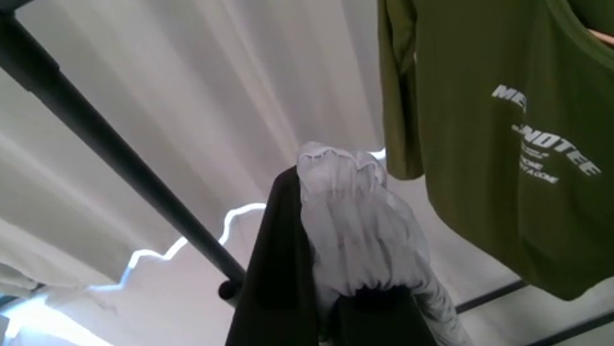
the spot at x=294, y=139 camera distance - 1.26 meters
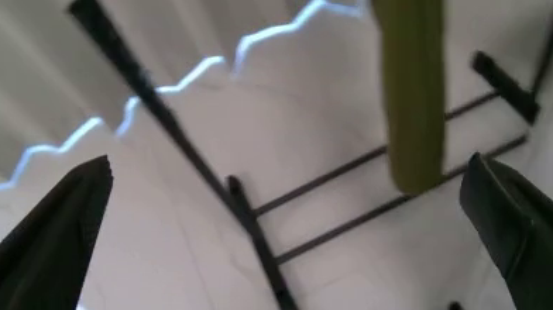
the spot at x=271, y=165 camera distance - 1.26 meters
